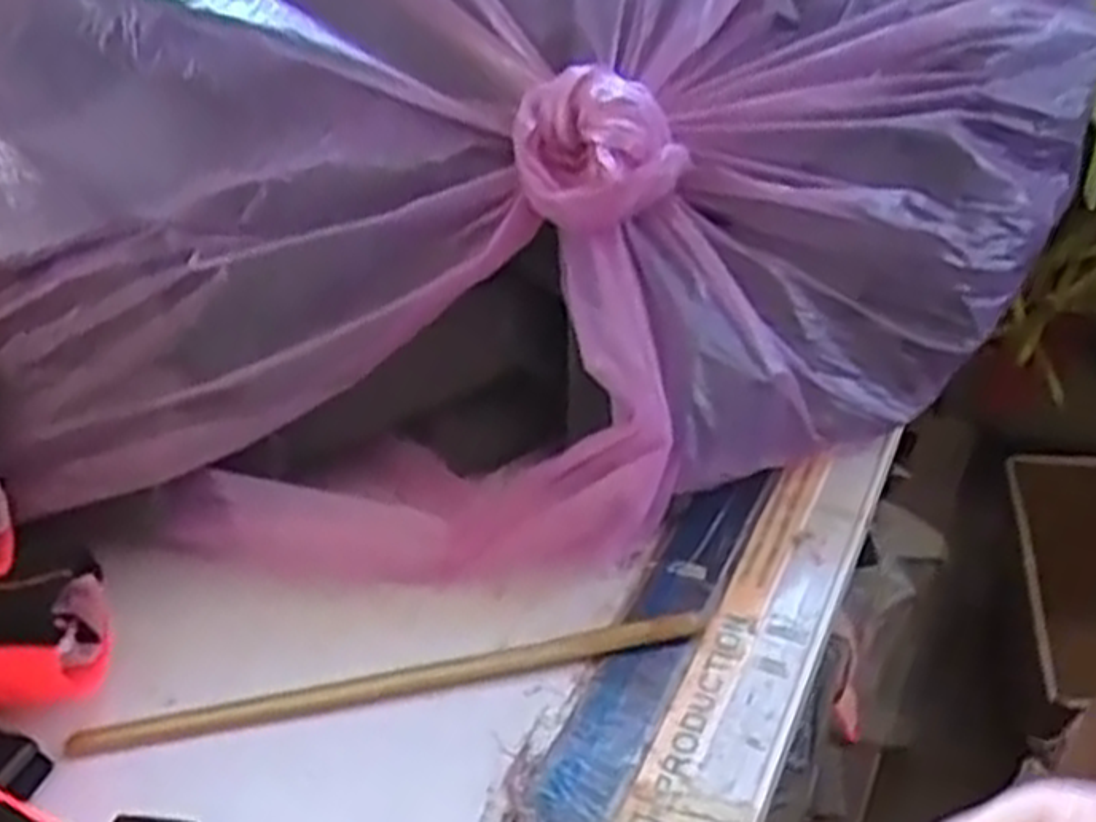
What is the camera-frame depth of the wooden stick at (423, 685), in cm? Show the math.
Edges: (63, 750), (706, 623)
Physical size across the view ≈ 35.3 cm
Size in pixels = √((706 - 63)² + (750 - 623)²) = 655 px
Focal length ≈ 1190 px
Depth = focal length · physical size / size in pixels = 1190 · 35.3 / 655 = 64.1 cm
